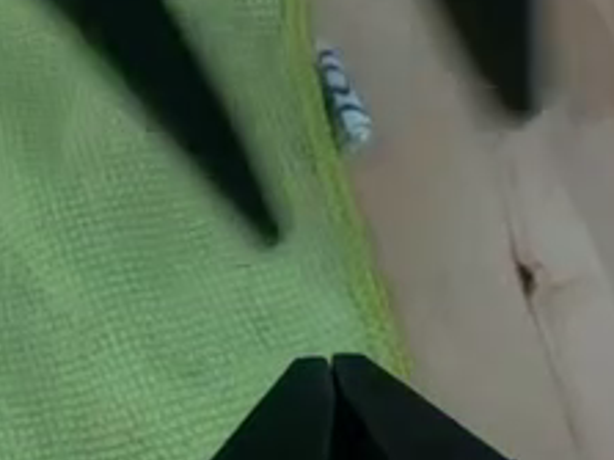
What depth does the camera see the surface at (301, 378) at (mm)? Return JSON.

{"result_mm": 97}

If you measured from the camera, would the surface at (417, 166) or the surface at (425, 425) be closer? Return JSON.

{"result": "surface at (425, 425)"}

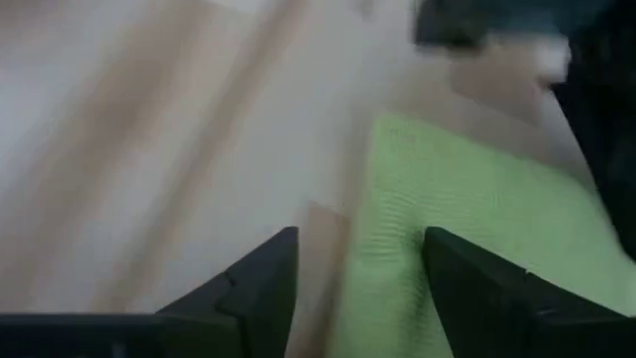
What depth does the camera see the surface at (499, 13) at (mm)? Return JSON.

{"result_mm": 90}

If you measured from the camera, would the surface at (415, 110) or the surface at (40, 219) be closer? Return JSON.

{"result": "surface at (40, 219)"}

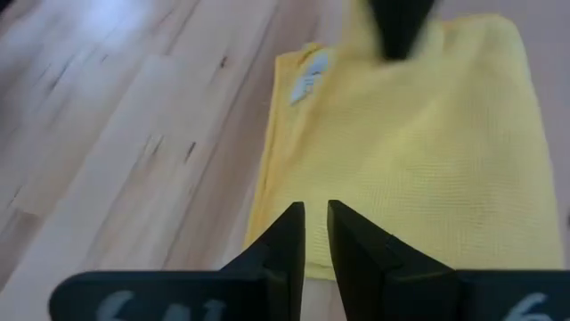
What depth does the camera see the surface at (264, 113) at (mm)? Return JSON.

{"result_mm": 201}

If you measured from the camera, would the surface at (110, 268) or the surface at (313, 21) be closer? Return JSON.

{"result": "surface at (110, 268)"}

